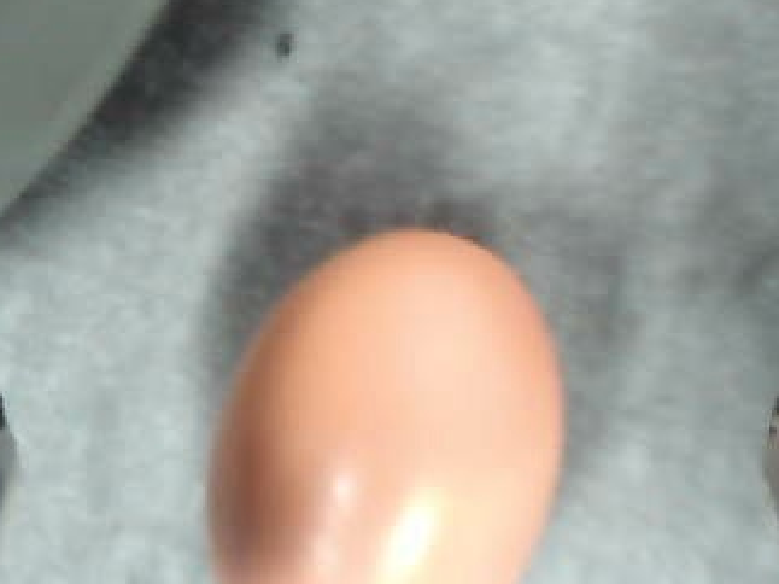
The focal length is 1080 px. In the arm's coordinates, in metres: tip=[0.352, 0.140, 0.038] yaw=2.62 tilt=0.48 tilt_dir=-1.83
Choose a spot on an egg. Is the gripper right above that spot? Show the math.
Egg: pixel (382, 462)
Going straight down, the gripper lands at: (394, 423)
Error right in the image ≈ -0.001 m
Error up in the image ≈ -0.004 m
Image right, in the arm's axes = (cos(yaw), sin(yaw)) = (cos(2.62), sin(2.62)) = (-0.867, 0.498)
Image up, in the arm's axes = (-sin(yaw), cos(yaw)) = (-0.498, -0.867)
Move = error right × image right + error up × image up = -0.001 × (-0.867, 0.498) + (-0.004) × (-0.498, -0.867) = (0.003, 0.003) m
New position = tip + move = (0.352, 0.140) + (0.003, 0.003) = (0.355, 0.143) m
Length of the move = √(0.003² + 0.003²) = 0.004 m
Lined up (within 0.02 m)? 0.004 < 0.02, so yes
